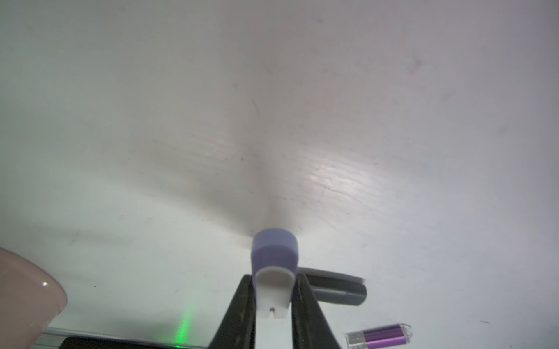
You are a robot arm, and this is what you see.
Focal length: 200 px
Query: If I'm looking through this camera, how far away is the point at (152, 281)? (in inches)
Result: 5.2in
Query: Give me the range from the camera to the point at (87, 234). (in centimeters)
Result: 10.8cm
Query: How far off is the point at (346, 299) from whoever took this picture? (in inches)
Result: 5.0in
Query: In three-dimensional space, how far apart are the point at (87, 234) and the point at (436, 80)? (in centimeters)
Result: 17.6cm
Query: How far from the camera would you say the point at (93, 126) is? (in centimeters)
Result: 7.6cm
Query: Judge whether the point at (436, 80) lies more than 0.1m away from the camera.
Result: no
